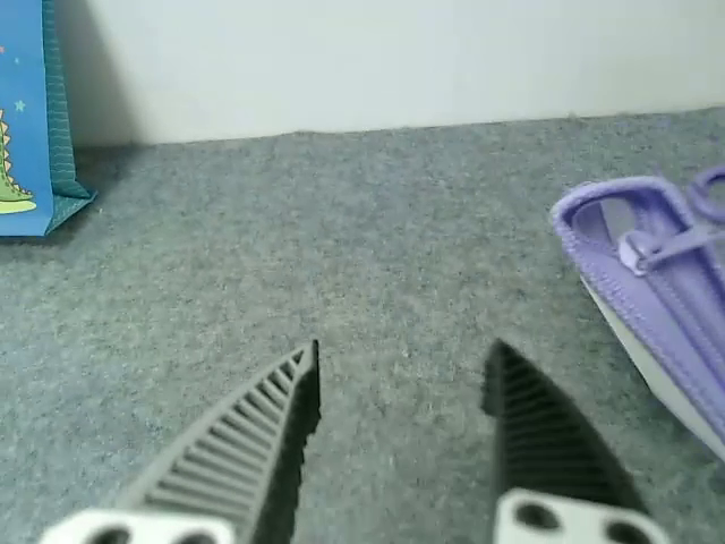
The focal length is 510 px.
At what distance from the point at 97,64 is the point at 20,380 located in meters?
0.312

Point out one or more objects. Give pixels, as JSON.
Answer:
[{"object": "slider", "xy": [634, 249]}]

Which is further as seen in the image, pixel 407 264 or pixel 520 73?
pixel 520 73

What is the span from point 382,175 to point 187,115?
217mm

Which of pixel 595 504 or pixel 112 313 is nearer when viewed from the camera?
pixel 595 504

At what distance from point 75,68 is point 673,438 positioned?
0.575 metres

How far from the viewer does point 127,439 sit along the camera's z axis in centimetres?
30.7

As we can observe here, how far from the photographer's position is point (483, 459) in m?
0.281

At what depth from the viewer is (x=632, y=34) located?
1.536 ft

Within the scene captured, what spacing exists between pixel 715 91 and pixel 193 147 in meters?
0.528

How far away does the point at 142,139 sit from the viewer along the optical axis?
0.549m

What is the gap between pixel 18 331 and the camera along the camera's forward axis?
376 mm

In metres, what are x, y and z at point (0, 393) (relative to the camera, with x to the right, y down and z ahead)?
(-0.239, 0.080, 0.338)

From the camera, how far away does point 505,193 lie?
443 mm

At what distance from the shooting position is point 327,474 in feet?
0.926

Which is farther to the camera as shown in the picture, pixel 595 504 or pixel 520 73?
pixel 520 73

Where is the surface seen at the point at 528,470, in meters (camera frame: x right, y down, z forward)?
(0.028, 0.034, 0.087)

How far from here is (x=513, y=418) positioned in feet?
0.337
